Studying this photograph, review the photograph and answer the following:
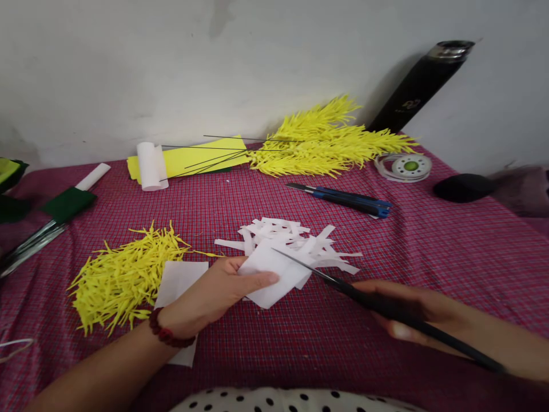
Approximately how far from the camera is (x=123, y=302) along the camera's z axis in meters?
0.213

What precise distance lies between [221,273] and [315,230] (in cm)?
19.1

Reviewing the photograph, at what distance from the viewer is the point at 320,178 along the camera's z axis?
415mm

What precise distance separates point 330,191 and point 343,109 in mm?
223

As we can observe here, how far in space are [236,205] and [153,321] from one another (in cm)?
25.1

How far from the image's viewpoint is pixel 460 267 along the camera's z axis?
334mm

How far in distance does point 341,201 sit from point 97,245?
465 mm

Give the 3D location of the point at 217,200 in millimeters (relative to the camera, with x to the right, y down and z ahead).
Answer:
(-117, -16, 357)

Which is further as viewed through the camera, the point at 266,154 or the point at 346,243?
the point at 266,154

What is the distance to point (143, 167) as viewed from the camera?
13.64 inches

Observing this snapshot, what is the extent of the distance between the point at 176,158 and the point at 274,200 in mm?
256

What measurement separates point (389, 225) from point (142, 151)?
0.527 meters

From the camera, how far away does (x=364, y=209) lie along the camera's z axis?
14.50 inches

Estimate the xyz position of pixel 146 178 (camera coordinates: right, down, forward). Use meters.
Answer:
(-0.275, -0.080, 0.338)

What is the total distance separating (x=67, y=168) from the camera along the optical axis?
37.1 cm

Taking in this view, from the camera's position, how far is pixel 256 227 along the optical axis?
1.039 ft

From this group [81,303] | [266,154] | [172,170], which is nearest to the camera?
[81,303]

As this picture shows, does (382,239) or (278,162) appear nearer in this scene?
(382,239)

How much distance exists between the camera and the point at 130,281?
223 millimetres

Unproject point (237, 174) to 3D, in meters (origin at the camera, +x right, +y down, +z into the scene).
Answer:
(-0.085, -0.095, 0.402)

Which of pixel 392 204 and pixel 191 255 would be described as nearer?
pixel 191 255

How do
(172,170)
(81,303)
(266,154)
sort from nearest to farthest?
(81,303) < (172,170) < (266,154)

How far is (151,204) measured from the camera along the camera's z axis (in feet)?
1.097
